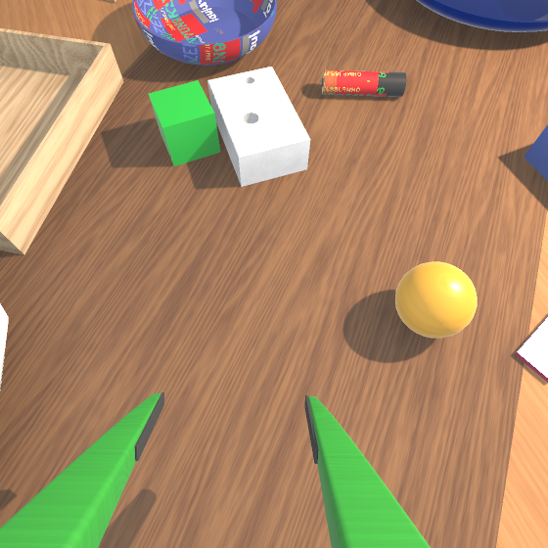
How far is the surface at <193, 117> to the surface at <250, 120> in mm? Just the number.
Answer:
41
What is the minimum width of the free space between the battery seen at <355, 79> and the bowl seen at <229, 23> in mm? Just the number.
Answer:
57
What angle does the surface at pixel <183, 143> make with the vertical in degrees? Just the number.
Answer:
0
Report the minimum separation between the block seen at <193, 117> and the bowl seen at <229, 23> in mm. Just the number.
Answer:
40
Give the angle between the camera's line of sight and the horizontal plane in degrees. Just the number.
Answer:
62
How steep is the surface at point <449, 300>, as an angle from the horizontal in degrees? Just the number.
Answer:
26
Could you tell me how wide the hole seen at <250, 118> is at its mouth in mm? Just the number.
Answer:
11
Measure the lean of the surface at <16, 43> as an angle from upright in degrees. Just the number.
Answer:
0
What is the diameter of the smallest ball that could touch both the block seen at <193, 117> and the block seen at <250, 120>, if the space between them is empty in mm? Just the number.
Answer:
5
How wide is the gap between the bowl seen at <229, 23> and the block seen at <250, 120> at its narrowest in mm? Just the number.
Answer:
29
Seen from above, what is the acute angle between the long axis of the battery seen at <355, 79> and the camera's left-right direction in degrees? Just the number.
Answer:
2
